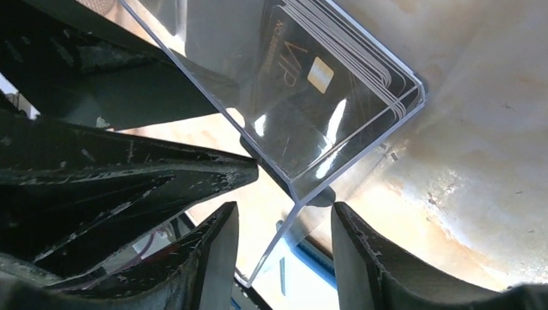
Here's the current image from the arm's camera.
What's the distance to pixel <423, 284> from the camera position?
0.07 m
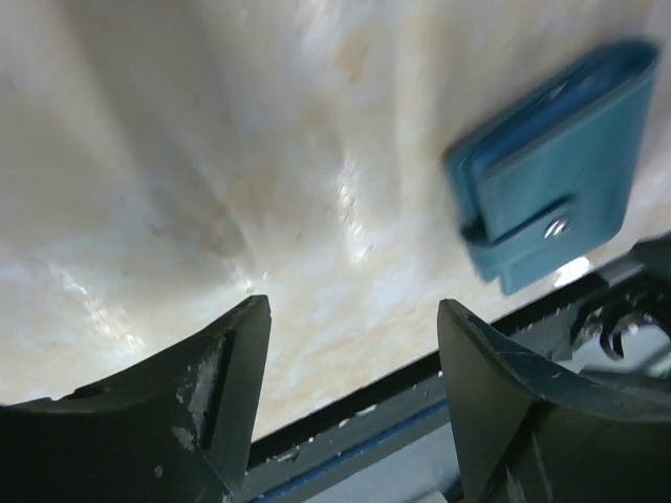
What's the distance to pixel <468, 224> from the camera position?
0.18 m
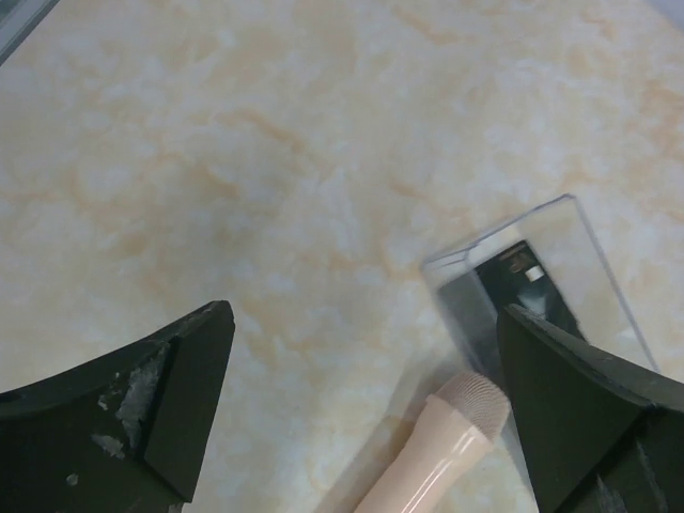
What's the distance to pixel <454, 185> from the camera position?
0.34 m
